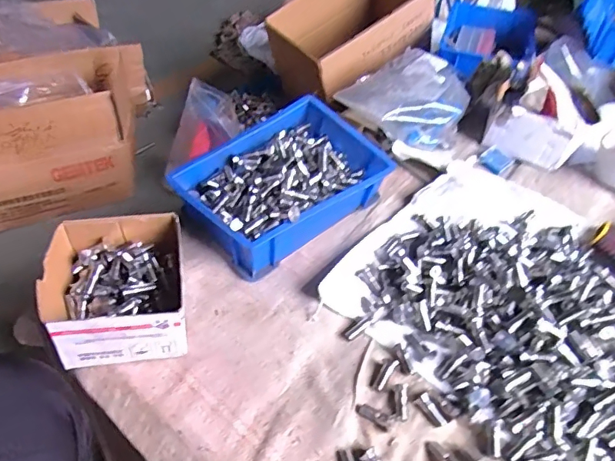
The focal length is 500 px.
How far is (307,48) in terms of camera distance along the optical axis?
1.238 meters

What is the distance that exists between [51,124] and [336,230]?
0.659m

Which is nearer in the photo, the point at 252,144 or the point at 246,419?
the point at 246,419

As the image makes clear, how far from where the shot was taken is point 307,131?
2.486ft

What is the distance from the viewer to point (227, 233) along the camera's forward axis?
60.7 centimetres

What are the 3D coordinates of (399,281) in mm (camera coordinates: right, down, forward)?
(114, 64, 631)

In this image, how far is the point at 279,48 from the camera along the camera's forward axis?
1.216 meters

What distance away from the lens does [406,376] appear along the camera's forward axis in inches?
21.67

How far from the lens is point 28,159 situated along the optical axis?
3.332 ft

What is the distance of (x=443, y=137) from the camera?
2.790 feet

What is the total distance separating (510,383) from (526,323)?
7.5 cm

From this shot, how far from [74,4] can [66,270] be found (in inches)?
45.24

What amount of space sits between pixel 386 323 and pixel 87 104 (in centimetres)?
76.6

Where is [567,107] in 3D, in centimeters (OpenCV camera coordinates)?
(41.1, -19.5, 81.3)

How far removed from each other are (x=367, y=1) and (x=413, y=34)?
18.8 centimetres

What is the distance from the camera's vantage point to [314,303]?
1.995 feet

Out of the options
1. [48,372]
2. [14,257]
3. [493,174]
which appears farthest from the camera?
[14,257]

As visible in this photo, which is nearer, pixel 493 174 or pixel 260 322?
pixel 260 322

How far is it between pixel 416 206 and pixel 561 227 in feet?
0.662

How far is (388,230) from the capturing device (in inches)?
27.89

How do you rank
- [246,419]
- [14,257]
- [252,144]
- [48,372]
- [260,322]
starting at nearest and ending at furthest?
[48,372]
[246,419]
[260,322]
[252,144]
[14,257]

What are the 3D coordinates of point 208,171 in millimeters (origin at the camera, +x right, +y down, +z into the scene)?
(-136, -81, 686)

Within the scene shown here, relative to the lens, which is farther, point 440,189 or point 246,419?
point 440,189
